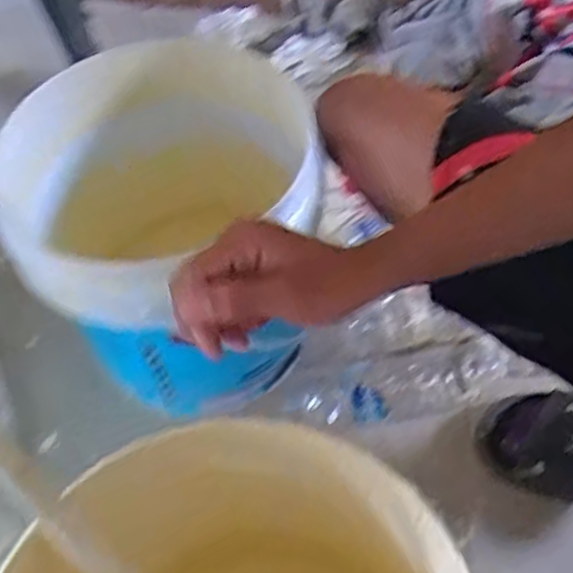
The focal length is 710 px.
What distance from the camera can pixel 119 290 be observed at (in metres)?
0.545

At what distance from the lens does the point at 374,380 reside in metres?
0.767

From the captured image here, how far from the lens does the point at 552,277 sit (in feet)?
1.893

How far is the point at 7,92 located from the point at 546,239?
106.8 centimetres

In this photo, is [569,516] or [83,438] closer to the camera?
[569,516]

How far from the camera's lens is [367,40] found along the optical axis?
1.133m

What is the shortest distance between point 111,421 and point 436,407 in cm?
36.9

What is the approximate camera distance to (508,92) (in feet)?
3.221

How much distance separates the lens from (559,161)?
43.1cm

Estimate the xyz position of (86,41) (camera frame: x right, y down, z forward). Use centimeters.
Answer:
(-29.2, -35.8, 102.7)

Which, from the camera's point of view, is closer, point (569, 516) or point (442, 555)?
point (442, 555)

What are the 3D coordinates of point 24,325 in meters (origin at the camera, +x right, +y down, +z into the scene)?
(-0.322, 0.048, 0.871)

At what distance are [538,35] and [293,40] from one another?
1.223ft

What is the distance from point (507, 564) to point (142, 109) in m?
0.603

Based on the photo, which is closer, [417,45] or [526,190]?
[526,190]

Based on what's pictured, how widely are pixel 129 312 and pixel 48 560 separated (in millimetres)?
197

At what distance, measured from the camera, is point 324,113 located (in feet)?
2.161

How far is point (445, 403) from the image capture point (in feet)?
2.499

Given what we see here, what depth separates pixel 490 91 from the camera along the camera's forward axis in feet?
3.276

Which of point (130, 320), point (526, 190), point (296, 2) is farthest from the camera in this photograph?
point (296, 2)

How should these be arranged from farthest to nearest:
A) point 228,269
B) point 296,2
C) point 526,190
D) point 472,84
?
point 296,2
point 472,84
point 526,190
point 228,269

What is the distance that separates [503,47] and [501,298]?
58.4cm

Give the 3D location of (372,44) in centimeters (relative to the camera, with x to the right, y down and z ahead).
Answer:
(13.8, -39.0, 113.2)
